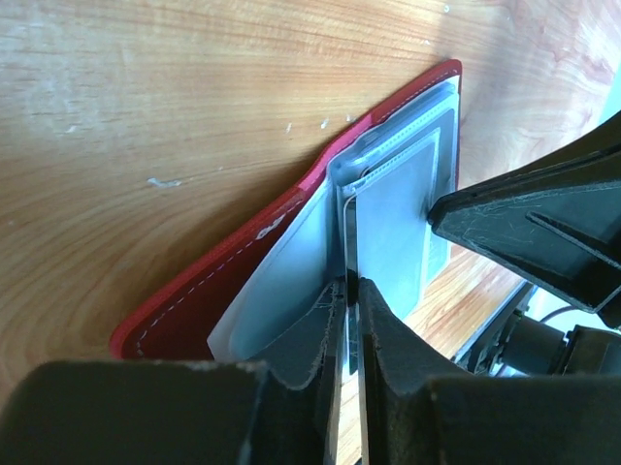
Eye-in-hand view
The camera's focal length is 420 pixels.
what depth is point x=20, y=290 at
8.0 cm

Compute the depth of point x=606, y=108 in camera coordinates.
58.5 cm

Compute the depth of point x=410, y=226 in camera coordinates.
16.6 cm

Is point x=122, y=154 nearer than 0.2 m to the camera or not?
yes

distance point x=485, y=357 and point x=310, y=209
37.2 cm

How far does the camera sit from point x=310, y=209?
12.4 cm

